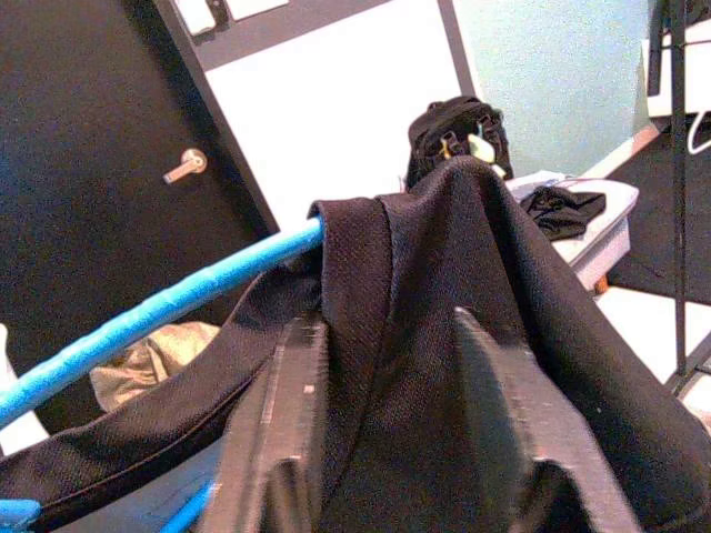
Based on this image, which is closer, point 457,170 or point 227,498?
point 227,498

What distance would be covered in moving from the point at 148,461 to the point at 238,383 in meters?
0.028

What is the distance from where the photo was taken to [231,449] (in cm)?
6.8

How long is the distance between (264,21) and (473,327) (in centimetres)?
113.6

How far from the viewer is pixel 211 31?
1.004 meters

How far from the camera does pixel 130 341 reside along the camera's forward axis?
90mm

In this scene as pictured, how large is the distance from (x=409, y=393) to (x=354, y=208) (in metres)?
0.044

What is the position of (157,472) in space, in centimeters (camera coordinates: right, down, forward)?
(-4.7, 5.2, 10.7)

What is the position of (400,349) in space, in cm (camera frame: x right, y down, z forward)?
(1.1, 2.2, 10.9)

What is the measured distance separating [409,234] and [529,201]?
3.278 feet

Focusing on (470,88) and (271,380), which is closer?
(271,380)

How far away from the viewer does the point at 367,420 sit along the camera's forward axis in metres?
0.110

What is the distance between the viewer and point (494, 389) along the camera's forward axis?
3.07 inches

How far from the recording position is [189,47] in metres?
0.976

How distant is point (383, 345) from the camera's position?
10.9cm

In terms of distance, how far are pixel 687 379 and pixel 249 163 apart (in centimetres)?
103.0

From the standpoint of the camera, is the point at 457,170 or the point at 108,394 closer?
the point at 457,170

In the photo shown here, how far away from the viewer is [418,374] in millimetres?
99

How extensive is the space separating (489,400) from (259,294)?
6.2 centimetres

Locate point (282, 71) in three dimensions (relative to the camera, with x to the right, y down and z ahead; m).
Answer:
(-0.172, -0.449, 1.089)

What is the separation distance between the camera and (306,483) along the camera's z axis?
6.7 centimetres

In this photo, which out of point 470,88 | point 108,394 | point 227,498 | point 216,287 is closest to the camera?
point 227,498

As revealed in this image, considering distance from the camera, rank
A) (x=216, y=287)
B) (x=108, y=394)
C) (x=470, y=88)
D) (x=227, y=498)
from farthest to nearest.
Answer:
1. (x=470, y=88)
2. (x=108, y=394)
3. (x=216, y=287)
4. (x=227, y=498)
